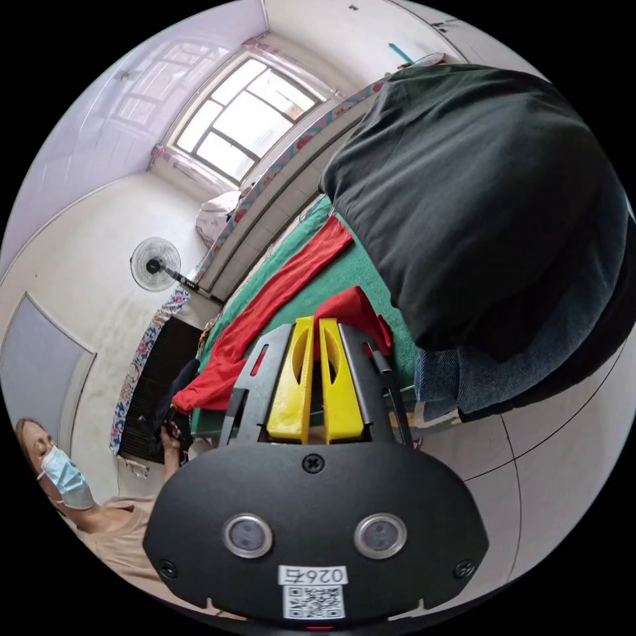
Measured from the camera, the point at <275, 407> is 6.8 centimetres away.
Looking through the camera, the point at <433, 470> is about 3.9 centimetres away.
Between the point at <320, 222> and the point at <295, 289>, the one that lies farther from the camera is the point at <320, 222>.
